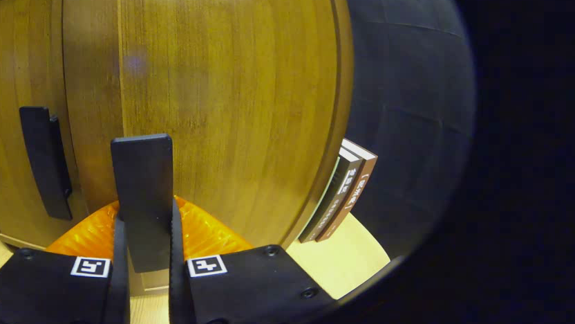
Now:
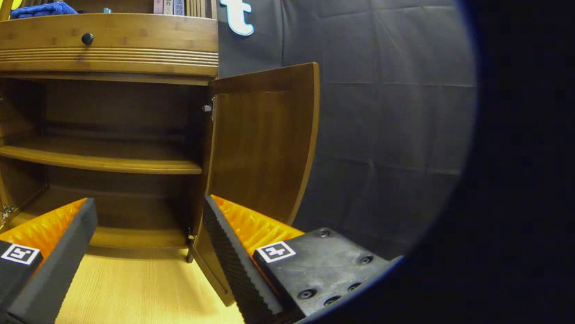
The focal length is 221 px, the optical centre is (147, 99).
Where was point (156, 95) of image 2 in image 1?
hidden
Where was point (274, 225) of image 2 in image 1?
on the gripper
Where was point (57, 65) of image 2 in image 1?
out of view
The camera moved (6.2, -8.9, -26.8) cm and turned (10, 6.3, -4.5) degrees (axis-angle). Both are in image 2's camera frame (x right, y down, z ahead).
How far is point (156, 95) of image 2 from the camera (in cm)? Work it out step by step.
Match in image 1: hidden, so can't triangulate
Depth by eye: about 86.9 cm
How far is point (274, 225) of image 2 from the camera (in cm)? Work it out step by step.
Match in image 1: it moves with the camera, so can't triangulate
Depth by eye: about 8.7 cm
